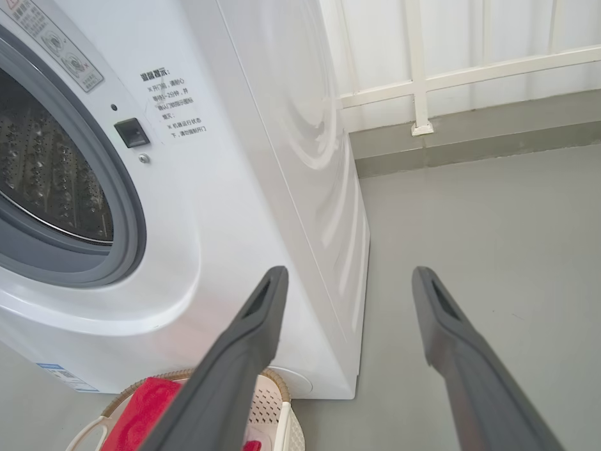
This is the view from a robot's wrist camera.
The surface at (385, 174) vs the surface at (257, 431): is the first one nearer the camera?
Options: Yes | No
No
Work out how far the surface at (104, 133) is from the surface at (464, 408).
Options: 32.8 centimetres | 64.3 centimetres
32.8 centimetres
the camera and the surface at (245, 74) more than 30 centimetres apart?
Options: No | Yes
No
